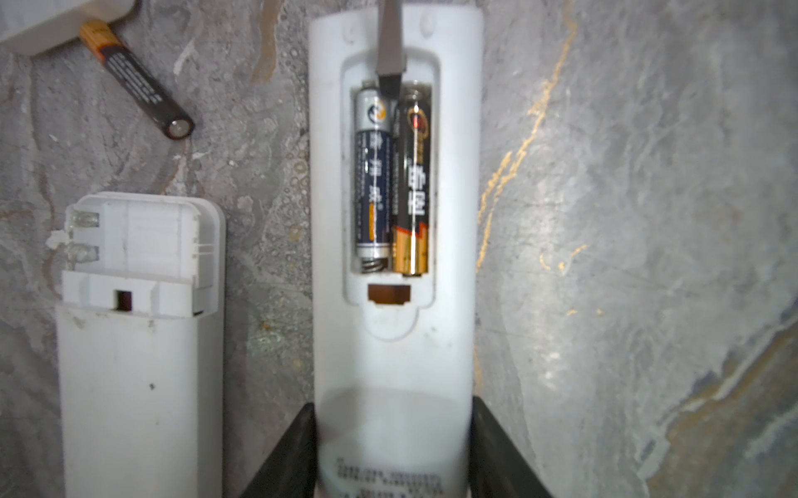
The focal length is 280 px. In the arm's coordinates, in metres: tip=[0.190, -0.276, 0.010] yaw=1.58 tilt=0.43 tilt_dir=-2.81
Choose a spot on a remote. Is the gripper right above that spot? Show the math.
Remote: at (394, 345)
Spot straight below the gripper: (387, 418)
Offset right in the picture ≈ 0.004 m
Offset up in the picture ≈ 0.029 m
Picture right, in the arm's axes = (cos(yaw), sin(yaw)) = (cos(1.58), sin(1.58)) = (-0.009, 1.000)
Picture up, in the arm's axes = (-sin(yaw), cos(yaw)) = (-1.000, -0.009)
Move = offset right × picture right + offset up × picture up = 0.004 × (-0.009, 1.000) + 0.029 × (-1.000, -0.009) = (-0.029, 0.004) m
New position = tip + move = (0.190, -0.276) + (-0.029, 0.004) = (0.161, -0.272) m
Length of the move = √((-0.029)² + 0.004²) = 0.029 m
Lined up (within 0.02 m)? 0.029 ≥ 0.02, so no
